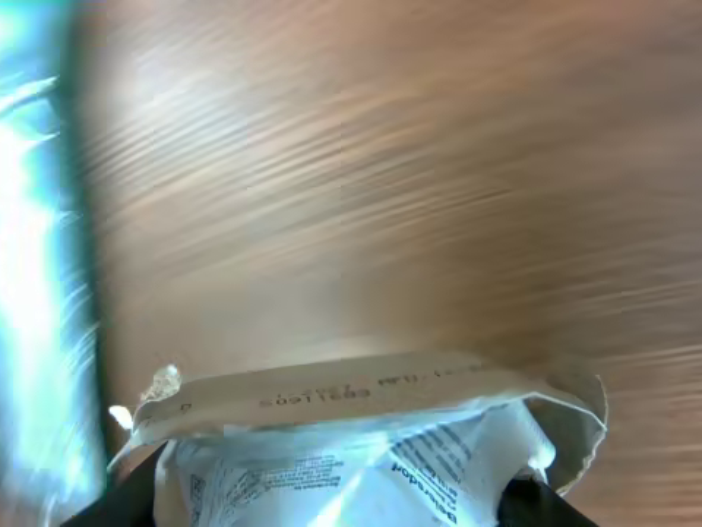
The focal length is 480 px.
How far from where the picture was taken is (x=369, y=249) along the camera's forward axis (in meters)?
0.145

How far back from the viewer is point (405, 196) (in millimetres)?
135

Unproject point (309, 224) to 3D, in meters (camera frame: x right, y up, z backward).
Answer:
(-0.013, 0.012, -0.147)

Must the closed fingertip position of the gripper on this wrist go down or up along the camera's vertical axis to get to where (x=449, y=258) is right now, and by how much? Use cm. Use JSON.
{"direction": "up", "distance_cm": 3.6}

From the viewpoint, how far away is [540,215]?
0.128m

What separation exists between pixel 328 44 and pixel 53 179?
10.4cm

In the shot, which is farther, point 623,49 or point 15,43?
point 15,43

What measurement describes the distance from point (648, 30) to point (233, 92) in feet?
0.342

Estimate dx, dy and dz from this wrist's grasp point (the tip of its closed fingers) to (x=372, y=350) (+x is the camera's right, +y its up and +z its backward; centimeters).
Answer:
(1.0, 0.5, -6.6)

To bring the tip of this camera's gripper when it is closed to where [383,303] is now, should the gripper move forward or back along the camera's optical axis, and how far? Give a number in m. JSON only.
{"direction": "forward", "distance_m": 0.057}

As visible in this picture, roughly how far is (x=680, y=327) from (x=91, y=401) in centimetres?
22.2

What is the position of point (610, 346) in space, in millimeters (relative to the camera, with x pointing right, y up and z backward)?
(74, -24, -137)

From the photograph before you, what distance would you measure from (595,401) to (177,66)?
161 mm

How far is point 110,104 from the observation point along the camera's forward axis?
14.9 cm

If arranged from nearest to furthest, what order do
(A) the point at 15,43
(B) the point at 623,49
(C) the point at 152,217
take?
(B) the point at 623,49 → (A) the point at 15,43 → (C) the point at 152,217

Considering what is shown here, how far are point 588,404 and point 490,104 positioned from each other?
0.095 metres

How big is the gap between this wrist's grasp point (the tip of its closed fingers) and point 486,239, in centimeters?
7.0

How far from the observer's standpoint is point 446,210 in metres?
0.134

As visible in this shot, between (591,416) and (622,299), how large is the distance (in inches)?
1.61

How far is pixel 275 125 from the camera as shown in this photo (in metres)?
0.137

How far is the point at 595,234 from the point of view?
0.413 ft

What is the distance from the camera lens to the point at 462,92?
0.120 m

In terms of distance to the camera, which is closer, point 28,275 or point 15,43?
point 15,43

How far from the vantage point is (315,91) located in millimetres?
130

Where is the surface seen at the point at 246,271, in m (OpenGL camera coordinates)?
(-0.036, -0.003, -0.161)

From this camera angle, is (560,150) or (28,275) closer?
(560,150)

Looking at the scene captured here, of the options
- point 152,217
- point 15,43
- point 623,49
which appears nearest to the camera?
point 623,49
